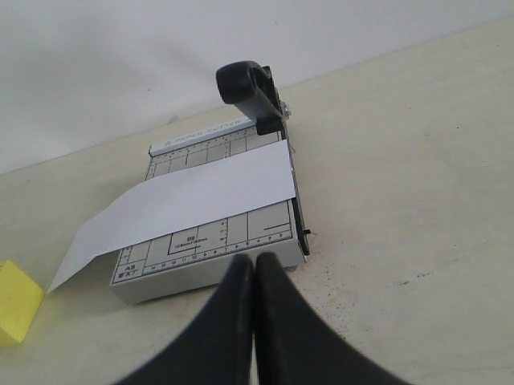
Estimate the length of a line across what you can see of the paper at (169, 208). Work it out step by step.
Actual size ~ 25.5 cm
Endpoints: (71, 246), (289, 162)
Apparent size = sqrt((289 - 71)**2 + (246 - 162)**2) = 234 px
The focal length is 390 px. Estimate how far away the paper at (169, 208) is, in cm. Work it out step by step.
Depth = focal length * actual size / apparent size = 390 * 25.5 / 234 = 42.5 cm
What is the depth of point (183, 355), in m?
0.067
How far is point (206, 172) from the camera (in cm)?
44.7
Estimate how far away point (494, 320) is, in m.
0.266
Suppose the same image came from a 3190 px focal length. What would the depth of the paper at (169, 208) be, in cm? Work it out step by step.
Depth = focal length * actual size / apparent size = 3190 * 25.5 / 234 = 347.6 cm
